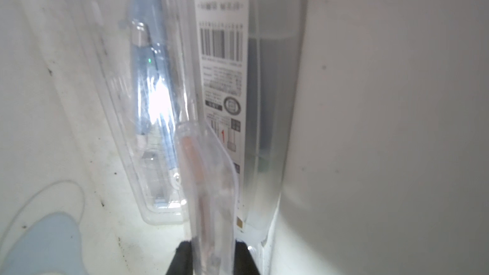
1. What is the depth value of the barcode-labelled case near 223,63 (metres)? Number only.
0.084
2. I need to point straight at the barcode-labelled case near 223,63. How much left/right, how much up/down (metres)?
0.003 to the right, then 0.074 up
